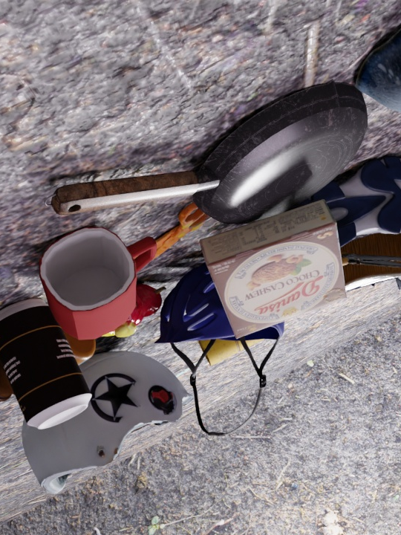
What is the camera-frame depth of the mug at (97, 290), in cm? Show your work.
Edge pixels: (42, 257), (155, 257)
Physical size across the view ≈ 11.2 cm
Size in the image = 155 − 42 = 113 px
Focal length ≈ 680 px
Depth = focal length × physical size / size in the image = 680 × 11.2 / 113 = 67.4 cm
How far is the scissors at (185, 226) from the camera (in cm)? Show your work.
Edge pixels: (152, 257), (203, 213)
Physical size across the view ≈ 7.7 cm
Size in the image = √((203 − 152)² + (257 − 213)²) = 67 px
Depth = focal length × physical size / size in the image = 680 × 7.7 / 67 = 78.1 cm
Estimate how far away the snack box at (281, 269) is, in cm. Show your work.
Edge pixels: (215, 288), (340, 247)
Physical size across the view ≈ 14.8 cm
Size in the image = √((340 − 215)² + (288 − 247)²) = 132 px
Depth = focal length × physical size / size in the image = 680 × 14.8 / 132 = 76.2 cm
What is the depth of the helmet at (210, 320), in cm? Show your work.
Edge pixels: (160, 313), (262, 392)
Physical size across the view ≈ 17.5 cm
Size in the image = √((262 − 160)² + (392 − 313)²) = 129 px
Depth = focal length × physical size / size in the image = 680 × 17.5 / 129 = 92.2 cm
